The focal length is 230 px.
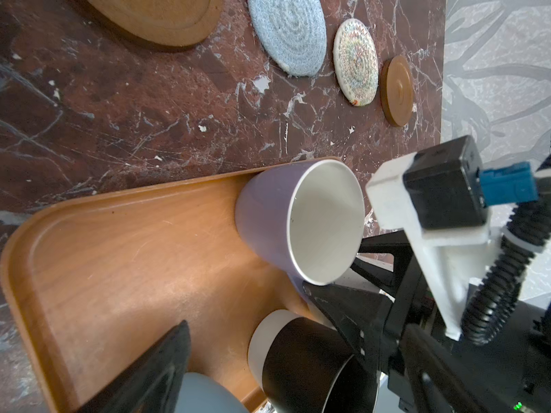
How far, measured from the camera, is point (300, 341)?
0.660 ft

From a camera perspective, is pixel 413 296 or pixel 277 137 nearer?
pixel 413 296

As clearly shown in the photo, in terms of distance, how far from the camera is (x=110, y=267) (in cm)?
16.7

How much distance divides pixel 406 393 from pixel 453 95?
0.732 m

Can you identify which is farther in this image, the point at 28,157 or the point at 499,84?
the point at 499,84

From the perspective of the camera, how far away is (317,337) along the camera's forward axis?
19.8 cm

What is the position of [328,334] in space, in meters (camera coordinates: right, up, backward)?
(0.047, -0.104, -0.200)

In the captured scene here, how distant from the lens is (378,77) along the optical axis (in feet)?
1.203

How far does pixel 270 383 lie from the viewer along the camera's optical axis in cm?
20.3

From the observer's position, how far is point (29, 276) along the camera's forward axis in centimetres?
14.4

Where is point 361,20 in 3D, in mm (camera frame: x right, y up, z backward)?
(125, 253, -326)

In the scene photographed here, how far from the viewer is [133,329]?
0.177 meters

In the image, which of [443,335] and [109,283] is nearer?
[443,335]

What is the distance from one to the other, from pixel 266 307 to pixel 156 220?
0.138m

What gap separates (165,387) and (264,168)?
0.170 metres

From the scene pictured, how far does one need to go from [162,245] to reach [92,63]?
0.120m

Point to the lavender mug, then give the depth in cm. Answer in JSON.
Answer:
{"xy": [270, 215], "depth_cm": 16.4}

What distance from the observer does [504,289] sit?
0.092 meters
